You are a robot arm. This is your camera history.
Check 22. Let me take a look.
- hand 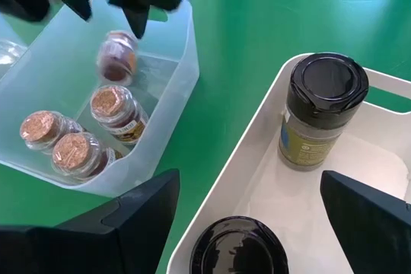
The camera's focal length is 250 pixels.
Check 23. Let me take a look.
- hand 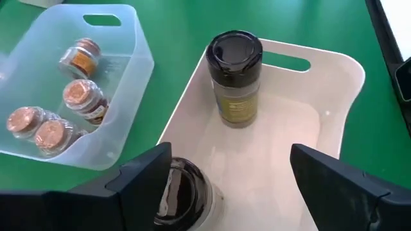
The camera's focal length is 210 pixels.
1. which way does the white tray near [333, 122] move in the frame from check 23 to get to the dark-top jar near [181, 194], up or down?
down
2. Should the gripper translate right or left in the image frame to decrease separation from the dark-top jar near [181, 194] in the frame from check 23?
left
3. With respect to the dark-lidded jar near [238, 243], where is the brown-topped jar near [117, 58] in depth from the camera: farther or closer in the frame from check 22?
farther
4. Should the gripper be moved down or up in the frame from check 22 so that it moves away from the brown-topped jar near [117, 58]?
down
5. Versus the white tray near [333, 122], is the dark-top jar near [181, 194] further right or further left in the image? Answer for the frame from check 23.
left
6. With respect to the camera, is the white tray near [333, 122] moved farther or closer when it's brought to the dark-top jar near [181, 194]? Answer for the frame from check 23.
closer
